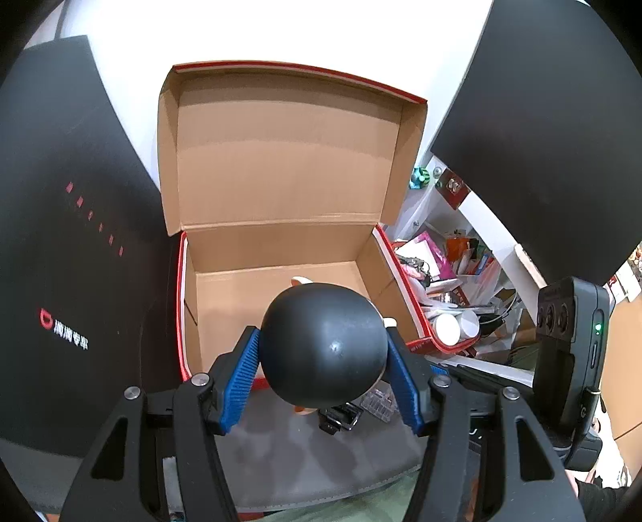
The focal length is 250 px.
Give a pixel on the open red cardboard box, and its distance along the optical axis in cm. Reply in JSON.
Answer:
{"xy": [183, 305], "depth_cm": 25.8}

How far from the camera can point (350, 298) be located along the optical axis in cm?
10.3

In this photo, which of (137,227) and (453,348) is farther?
(453,348)

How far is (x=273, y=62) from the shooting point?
0.604ft

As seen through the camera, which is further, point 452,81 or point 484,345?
point 484,345

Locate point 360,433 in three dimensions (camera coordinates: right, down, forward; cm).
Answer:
(5.4, 23.4, 29.5)

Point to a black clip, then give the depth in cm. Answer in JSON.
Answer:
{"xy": [339, 418], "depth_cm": 28.7}

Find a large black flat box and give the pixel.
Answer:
(68, 249)

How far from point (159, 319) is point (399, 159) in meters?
0.393

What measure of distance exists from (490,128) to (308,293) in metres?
0.365

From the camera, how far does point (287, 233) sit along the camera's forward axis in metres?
0.370

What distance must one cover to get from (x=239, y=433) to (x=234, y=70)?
44.2 cm

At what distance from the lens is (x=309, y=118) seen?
274 millimetres

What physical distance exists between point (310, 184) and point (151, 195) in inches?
9.04

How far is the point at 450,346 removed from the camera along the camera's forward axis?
32.0 centimetres

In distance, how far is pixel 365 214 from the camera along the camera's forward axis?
0.390 meters

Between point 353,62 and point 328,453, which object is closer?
point 353,62

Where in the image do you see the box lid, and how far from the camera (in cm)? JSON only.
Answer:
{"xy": [281, 149], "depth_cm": 28.7}

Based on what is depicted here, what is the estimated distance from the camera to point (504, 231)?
26.3cm

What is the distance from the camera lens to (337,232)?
0.400 m

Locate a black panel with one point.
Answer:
[542,121]

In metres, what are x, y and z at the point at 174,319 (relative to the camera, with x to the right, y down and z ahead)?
(-0.187, 0.063, 0.267)
